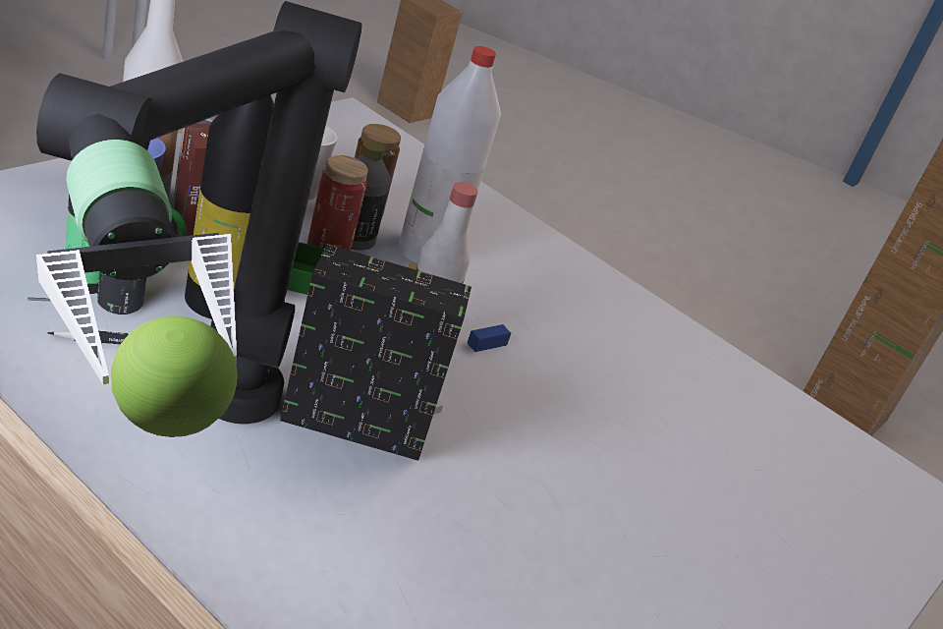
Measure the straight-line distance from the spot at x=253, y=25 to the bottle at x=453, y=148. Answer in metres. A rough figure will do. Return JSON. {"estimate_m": 2.66}
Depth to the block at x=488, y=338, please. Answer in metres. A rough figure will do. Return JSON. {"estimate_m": 1.43}
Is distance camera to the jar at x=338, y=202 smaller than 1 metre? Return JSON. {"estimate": false}
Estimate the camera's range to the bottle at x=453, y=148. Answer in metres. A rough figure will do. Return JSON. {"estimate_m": 1.47}
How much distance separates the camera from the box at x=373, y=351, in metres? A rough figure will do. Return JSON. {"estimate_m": 1.17}
